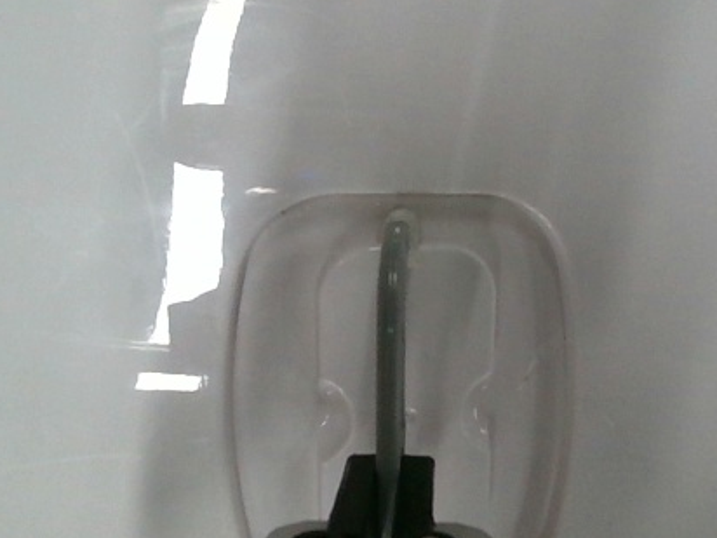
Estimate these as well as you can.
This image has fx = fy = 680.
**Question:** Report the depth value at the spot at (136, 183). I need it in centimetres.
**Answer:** The spot at (136, 183) sits about 18.8 centimetres away.

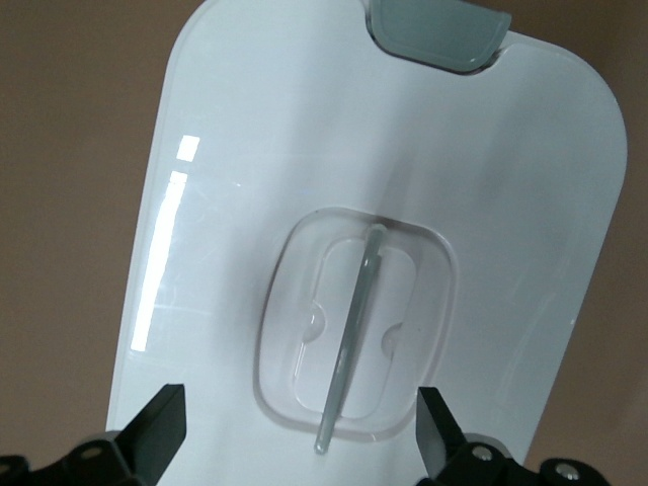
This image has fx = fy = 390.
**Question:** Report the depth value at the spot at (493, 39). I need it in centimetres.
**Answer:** The spot at (493, 39) sits about 18.2 centimetres away.

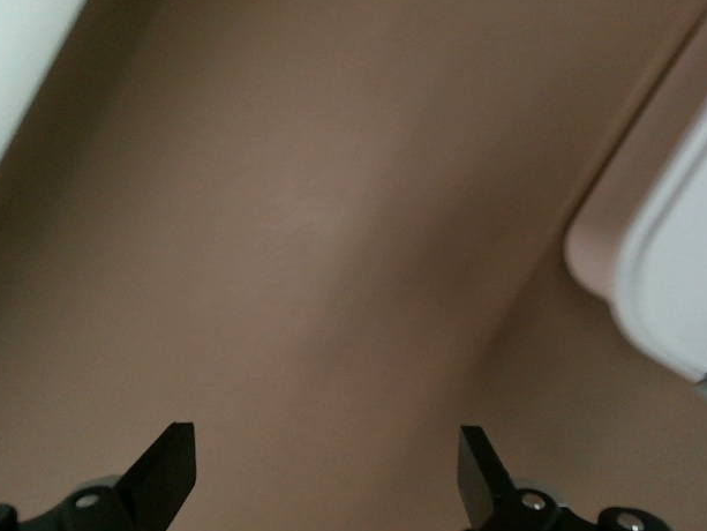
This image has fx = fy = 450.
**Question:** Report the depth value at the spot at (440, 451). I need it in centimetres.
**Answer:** The spot at (440, 451) sits about 42.9 centimetres away.

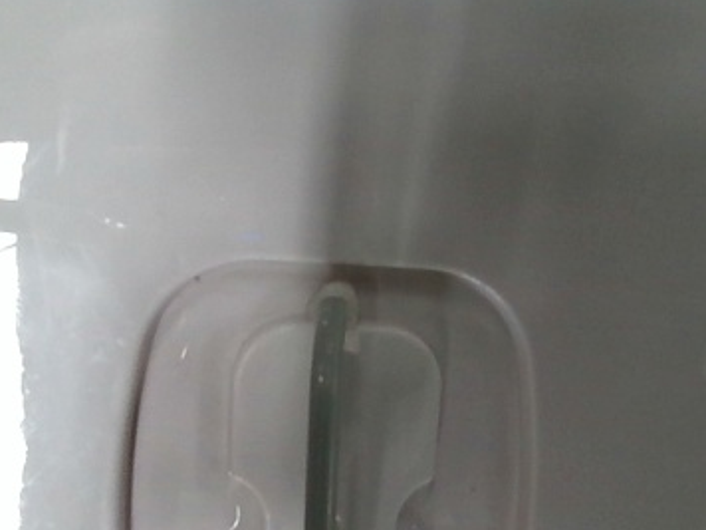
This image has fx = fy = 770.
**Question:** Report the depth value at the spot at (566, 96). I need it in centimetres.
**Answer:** The spot at (566, 96) sits about 17.9 centimetres away.

